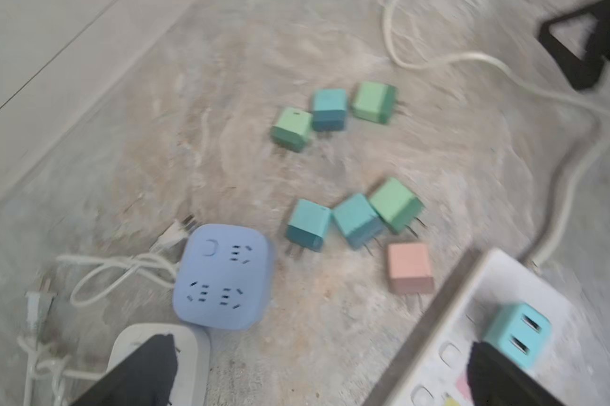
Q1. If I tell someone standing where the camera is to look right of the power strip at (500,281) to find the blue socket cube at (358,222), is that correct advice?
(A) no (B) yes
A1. A

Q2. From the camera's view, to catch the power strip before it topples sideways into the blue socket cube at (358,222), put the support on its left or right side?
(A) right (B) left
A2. B

